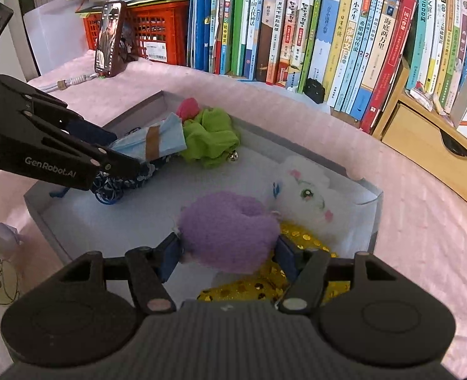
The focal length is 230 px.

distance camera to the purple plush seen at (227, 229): 0.121 metres.
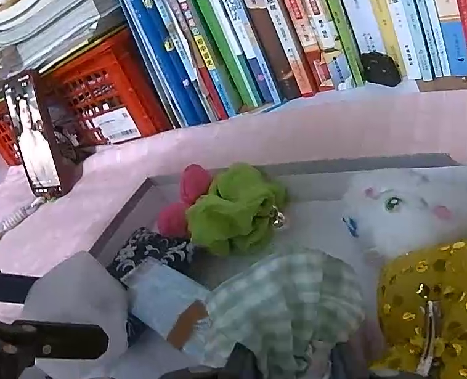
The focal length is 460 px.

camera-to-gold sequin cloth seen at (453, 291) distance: 0.170 metres.
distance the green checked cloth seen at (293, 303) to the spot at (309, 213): 0.180 metres.
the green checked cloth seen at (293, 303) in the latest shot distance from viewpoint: 0.129 metres.
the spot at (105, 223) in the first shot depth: 0.191 metres.
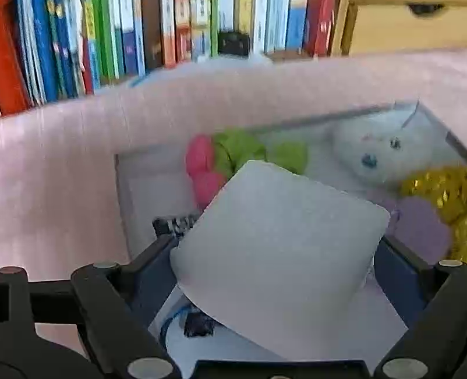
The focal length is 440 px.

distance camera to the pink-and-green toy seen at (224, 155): 0.325 metres.
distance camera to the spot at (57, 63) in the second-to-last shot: 0.495 metres.
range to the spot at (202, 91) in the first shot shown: 0.340 metres.
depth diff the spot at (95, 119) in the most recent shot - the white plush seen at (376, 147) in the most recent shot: 0.070 metres.
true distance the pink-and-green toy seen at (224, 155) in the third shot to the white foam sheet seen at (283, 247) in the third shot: 0.196 metres.
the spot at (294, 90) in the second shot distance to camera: 0.483 metres.
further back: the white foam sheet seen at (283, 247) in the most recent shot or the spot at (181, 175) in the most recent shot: The spot at (181, 175) in the most recent shot.
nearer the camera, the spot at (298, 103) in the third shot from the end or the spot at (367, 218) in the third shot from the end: The spot at (367, 218) in the third shot from the end.
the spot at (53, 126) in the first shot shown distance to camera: 0.109 metres.
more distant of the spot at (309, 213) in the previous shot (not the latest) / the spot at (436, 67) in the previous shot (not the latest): The spot at (436, 67) in the previous shot (not the latest).
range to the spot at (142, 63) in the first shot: 0.393 metres.
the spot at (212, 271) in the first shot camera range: 0.174 metres.
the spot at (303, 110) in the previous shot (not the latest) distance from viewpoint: 0.449 metres.
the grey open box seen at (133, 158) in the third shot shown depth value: 0.337 metres.
